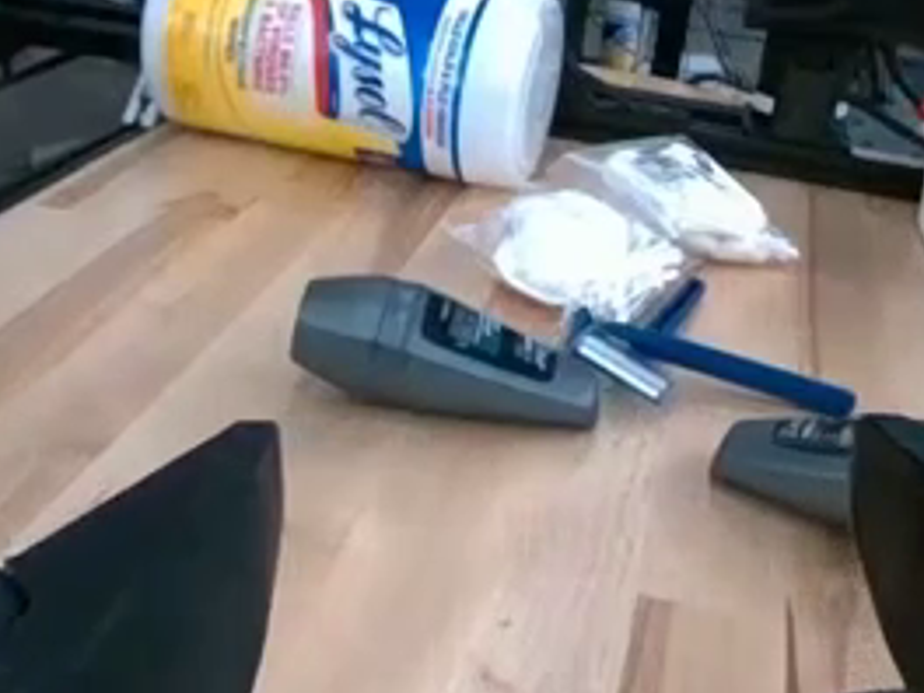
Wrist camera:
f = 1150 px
**Estimate the physical length of the white packet seen at (656, 173) from the picture. Use centimeters.**
11.1 cm

**How far is the white packet seen at (656, 173) from me, looking through this camera? Use centimeters.**
55.6 cm

**Compute the depth of the blue razor stick seen at (750, 376) in camera coordinates. Use centimeters.**
44.4 cm

